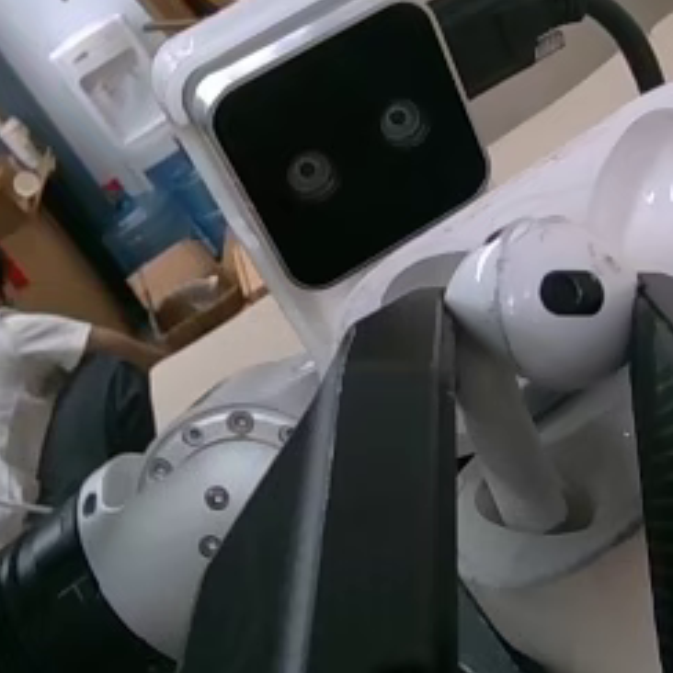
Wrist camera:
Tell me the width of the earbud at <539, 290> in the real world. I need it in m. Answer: 0.017m
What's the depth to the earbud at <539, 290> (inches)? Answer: 3.8in
